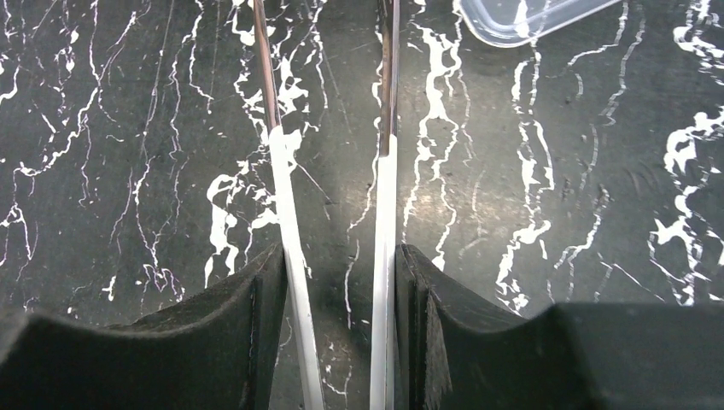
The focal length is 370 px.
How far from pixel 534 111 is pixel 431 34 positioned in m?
0.084

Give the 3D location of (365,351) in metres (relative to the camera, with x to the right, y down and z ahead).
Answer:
(0.002, 0.087, 0.225)

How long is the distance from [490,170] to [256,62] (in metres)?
0.172

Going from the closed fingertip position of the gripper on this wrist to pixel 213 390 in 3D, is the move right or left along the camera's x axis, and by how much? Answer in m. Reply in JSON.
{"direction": "left", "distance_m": 0.020}

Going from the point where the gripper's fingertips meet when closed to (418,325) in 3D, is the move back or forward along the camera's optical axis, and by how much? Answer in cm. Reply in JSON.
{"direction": "back", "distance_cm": 5.2}

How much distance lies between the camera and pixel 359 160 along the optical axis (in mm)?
239

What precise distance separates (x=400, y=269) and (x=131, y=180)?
21.3cm

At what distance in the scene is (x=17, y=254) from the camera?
0.250 metres

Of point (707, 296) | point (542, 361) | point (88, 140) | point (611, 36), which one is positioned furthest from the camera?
point (88, 140)

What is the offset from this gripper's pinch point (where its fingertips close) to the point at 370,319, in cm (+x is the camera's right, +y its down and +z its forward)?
(1.3, 5.1, 7.8)

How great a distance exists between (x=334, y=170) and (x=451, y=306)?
6.62 inches

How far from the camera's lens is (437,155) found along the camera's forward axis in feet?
0.772

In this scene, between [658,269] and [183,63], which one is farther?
[183,63]

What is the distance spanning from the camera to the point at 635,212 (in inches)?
8.70

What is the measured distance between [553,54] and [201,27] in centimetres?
24.0

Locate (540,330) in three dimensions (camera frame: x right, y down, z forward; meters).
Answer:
(0.020, 0.014, 0.041)

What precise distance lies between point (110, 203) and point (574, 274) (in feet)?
0.992

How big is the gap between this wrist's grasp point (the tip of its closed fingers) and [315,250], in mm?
88

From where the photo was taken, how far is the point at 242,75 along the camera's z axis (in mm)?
253

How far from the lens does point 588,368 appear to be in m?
0.034

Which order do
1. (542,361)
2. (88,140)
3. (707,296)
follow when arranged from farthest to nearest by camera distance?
(88,140) → (707,296) → (542,361)

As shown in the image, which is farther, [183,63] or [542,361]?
[183,63]

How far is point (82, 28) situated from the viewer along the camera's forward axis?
0.267 metres

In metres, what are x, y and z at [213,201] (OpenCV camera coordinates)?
(-0.099, -0.005, 0.244)

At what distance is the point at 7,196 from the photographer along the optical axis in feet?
0.840

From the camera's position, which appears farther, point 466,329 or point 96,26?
point 96,26

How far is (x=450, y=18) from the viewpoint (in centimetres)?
24.5
